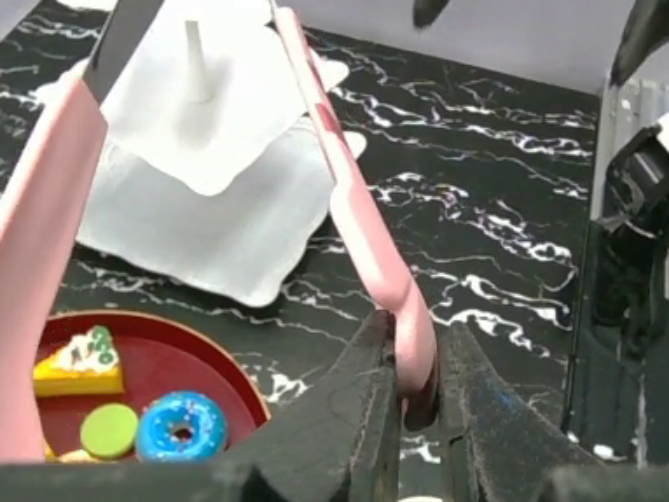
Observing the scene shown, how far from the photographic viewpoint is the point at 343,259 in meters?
0.743

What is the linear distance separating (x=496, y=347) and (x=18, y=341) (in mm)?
574

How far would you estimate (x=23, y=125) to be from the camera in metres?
0.846

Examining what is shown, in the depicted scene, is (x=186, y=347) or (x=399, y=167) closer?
(x=186, y=347)

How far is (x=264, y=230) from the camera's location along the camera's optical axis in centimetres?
75.5

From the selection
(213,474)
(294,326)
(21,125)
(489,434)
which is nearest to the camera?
(213,474)

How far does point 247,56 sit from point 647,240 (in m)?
0.417

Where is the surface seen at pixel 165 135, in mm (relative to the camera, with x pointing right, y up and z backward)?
(-138, 96, -648)

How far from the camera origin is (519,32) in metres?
0.902

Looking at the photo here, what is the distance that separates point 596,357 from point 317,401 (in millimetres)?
634

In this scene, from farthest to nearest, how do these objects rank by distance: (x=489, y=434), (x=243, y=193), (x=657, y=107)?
(x=657, y=107) > (x=243, y=193) > (x=489, y=434)

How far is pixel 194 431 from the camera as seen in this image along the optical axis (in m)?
0.604

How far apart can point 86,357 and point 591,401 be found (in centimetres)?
42.6

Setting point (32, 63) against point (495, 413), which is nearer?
point (495, 413)

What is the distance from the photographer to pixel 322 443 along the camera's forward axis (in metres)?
0.085

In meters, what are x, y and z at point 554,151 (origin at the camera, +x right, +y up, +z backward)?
(0.255, 0.115, -0.848)

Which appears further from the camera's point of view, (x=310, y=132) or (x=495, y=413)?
(x=310, y=132)

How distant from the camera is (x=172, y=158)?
628 mm

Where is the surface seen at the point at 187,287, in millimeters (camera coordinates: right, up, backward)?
(-132, -34, -720)

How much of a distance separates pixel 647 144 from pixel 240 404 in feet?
1.374

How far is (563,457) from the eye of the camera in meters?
0.077

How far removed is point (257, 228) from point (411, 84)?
0.288m

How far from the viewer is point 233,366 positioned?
0.642m
